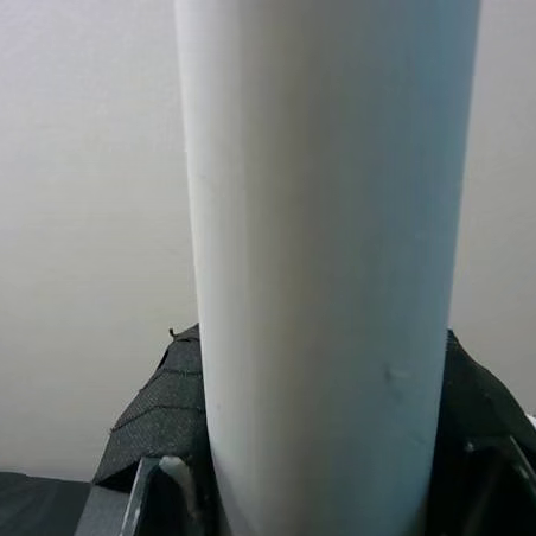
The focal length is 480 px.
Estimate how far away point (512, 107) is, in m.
0.43
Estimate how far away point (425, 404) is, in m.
0.06
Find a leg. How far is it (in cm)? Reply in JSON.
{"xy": [324, 273], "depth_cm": 5.7}
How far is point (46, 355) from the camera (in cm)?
61.0
